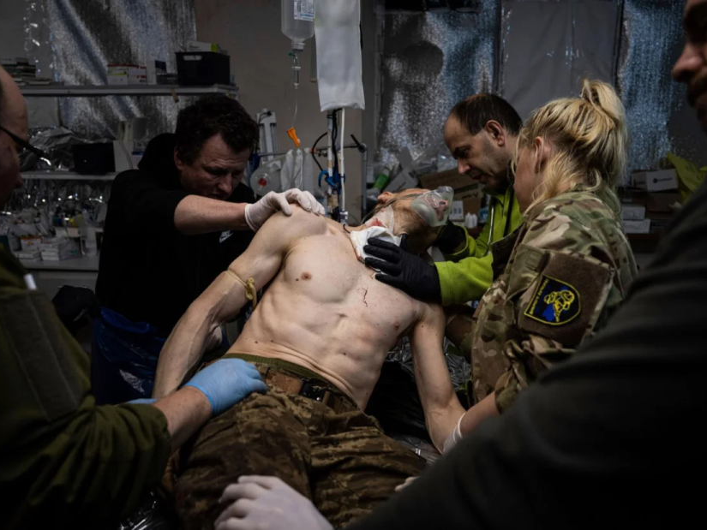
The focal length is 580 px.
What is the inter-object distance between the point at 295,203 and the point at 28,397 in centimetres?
142

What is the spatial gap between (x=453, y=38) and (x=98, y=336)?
3744 millimetres

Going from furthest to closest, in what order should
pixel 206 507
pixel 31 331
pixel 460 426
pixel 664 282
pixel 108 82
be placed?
1. pixel 108 82
2. pixel 460 426
3. pixel 206 507
4. pixel 31 331
5. pixel 664 282

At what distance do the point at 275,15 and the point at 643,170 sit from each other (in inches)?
128

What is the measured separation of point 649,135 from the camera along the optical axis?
16.2 feet

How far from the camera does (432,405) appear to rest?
2050 millimetres

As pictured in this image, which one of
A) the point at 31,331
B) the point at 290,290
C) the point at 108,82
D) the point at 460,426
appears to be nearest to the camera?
the point at 31,331

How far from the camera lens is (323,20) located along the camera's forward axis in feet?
7.17

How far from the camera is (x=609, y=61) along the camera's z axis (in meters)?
4.81

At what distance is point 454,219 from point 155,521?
345 centimetres

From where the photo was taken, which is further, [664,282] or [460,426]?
[460,426]

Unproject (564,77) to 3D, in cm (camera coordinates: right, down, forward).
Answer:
(175, -155, 477)

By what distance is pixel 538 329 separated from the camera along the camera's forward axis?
1.43 meters

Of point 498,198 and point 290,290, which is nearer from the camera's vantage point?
point 290,290

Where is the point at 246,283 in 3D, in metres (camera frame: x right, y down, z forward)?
(-0.38, 0.07, 2.06)

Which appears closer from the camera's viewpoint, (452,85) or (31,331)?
(31,331)

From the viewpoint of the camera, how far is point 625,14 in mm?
4759

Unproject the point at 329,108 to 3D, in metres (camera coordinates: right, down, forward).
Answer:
(-0.09, -0.61, 2.25)

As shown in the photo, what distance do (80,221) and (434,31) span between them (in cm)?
329

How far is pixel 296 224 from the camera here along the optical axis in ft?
7.04

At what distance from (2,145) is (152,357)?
171 centimetres

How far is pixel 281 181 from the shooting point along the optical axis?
3614 millimetres

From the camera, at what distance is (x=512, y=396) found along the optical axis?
4.82 ft
